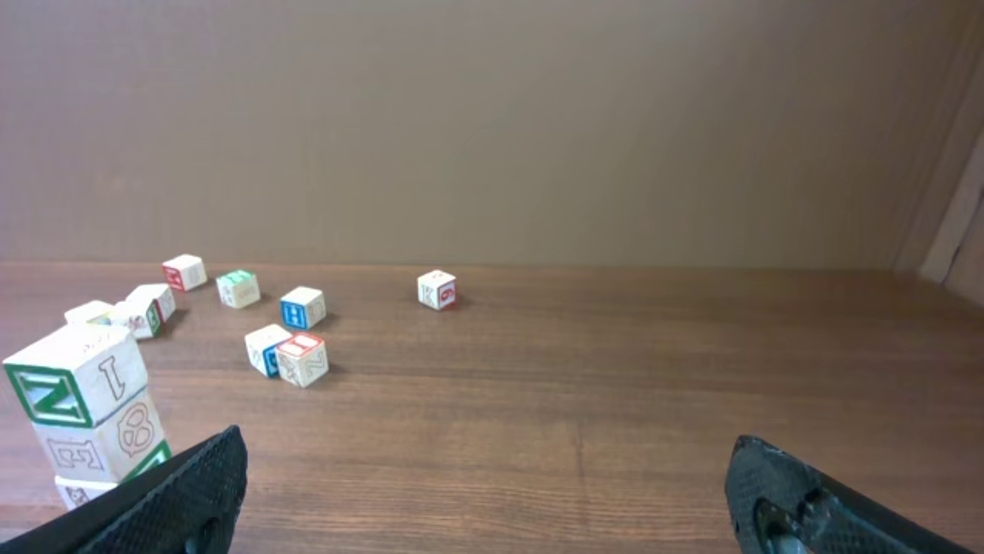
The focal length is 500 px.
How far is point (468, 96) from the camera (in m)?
0.557
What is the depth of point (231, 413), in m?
0.381
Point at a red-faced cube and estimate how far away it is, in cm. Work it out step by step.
Location: (435, 283)
Edge pixels: (437, 270), (437, 308)
Span in the image = 308 - 270 = 38 px
Actual span ≈ 4.1 cm
Distance = focal length · actual span / span in the image = 500 · 4.1 / 38 = 53.9 cm
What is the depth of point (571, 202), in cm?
60.7
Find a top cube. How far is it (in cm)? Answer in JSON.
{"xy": [186, 276], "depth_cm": 56.6}
